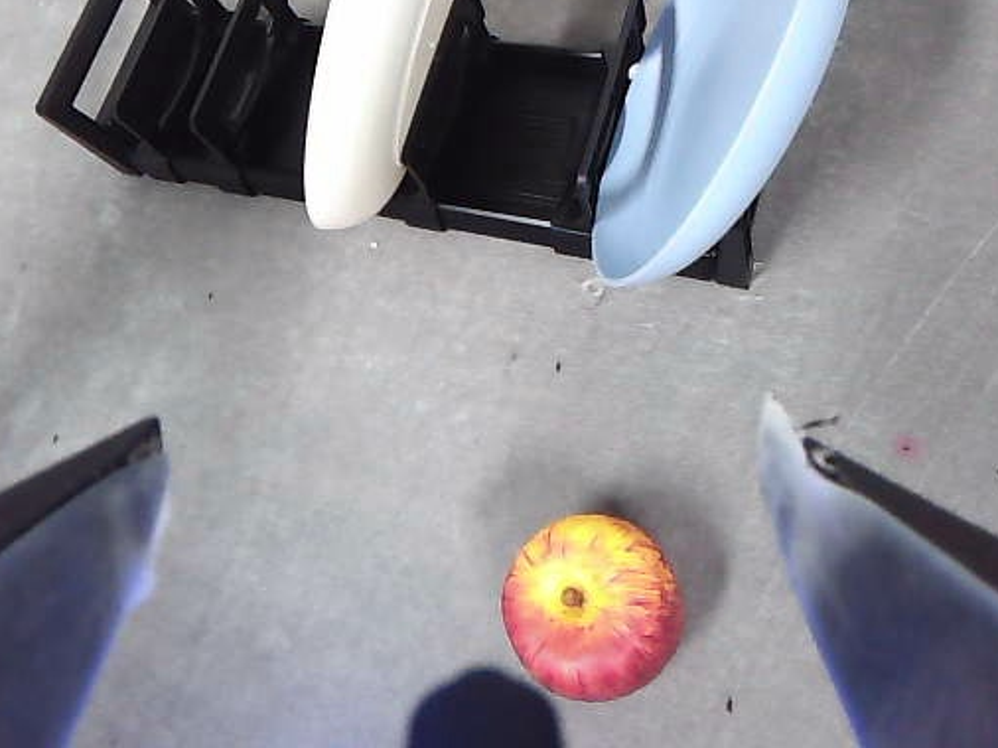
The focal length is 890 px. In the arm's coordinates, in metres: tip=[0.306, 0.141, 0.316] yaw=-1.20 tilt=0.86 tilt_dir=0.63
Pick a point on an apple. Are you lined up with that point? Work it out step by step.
Apple: pixel (592, 606)
Where the gripper would land if lowered vertically: (640, 601)
Gap right in the image: about -0.019 m
Gap up in the image: about -0.001 m
Image right, in the arm's axes = (cos(yaw), sin(yaw)) = (cos(-1.20), sin(-1.20)) = (0.362, -0.932)
Image up, in the arm's axes = (-sin(yaw), cos(yaw)) = (0.932, 0.362)
Move = gap right * image right + gap up * image up = -0.019 * (0.362, -0.932) + (-0.001) * (0.932, 0.362) = (-0.008, 0.017) m
Goal = tip + move = (0.306, 0.141) + (-0.008, 0.017) = (0.298, 0.158) m
Length of the move = sqrt((-0.008)^2 + 0.017^2) = 0.019 m
Lined up (within 0.02 m)? 0.019 < 0.02, so yes
